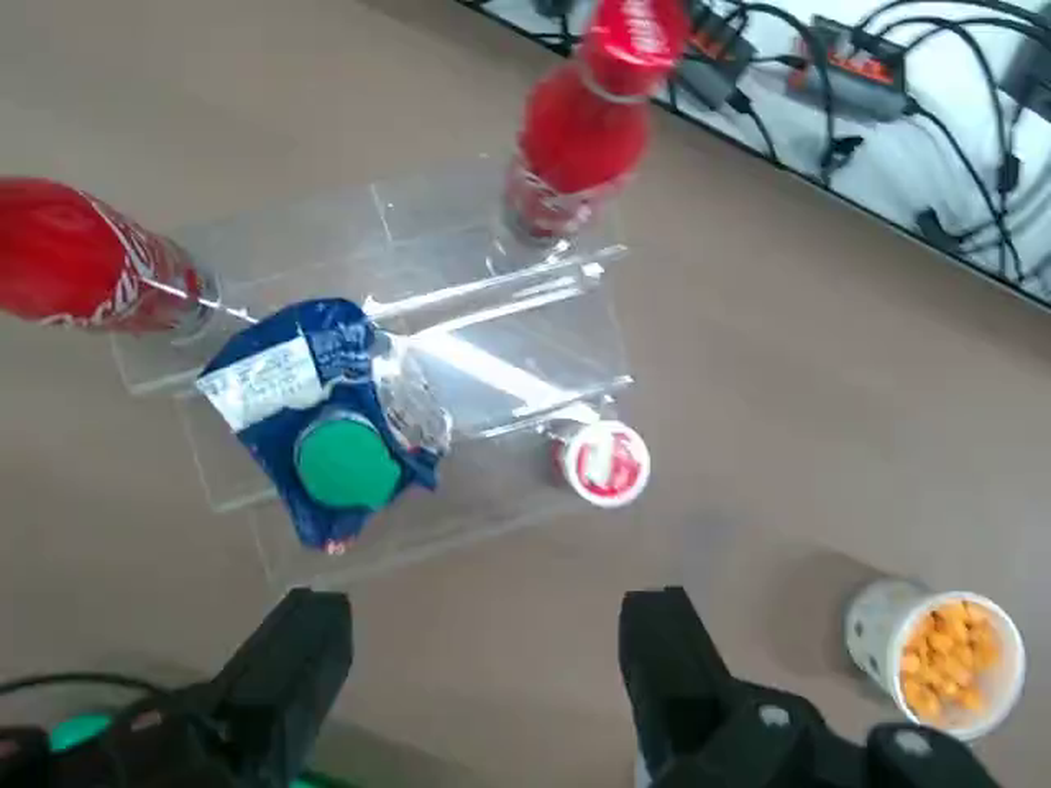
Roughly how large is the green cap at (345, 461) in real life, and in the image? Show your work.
Physical size ~ 3.6 cm
Endpoints: (294, 458), (399, 466)
Size in pixels = sqrt((399 - 294)**2 + (466 - 458)**2) = 105 px
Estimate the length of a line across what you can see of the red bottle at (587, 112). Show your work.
Physical size ~ 4.7 cm
Endpoints: (532, 92), (647, 135)
Size in pixels = sqrt((647 - 532)**2 + (135 - 92)**2) = 123 px
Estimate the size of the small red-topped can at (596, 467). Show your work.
Physical size ~ 5.8 cm
Endpoints: (565, 478), (648, 450)
Size in pixels = sqrt((648 - 565)**2 + (478 - 450)**2) = 88 px
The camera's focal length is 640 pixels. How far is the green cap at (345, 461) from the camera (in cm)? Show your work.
Distance = focal length * physical size / size in pixels = 640 * 3.6 / 105 = 21.9 cm
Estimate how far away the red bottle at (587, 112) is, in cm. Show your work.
Distance = focal length * physical size / size in pixels = 640 * 4.7 / 123 = 24.5 cm
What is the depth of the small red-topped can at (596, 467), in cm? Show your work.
Distance = focal length * physical size / size in pixels = 640 * 5.8 / 88 = 42.2 cm
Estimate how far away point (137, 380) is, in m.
0.341
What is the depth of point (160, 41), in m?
0.473
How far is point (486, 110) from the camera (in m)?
0.507
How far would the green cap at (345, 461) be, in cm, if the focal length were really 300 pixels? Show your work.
Distance = focal length * physical size / size in pixels = 300 * 3.6 / 105 = 10.3 cm
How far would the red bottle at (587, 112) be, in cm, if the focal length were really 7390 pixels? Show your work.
Distance = focal length * physical size / size in pixels = 7390 * 4.7 / 123 = 282.4 cm
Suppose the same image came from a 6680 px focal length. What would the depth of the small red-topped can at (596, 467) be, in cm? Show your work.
Distance = focal length * physical size / size in pixels = 6680 * 5.8 / 88 = 440.3 cm
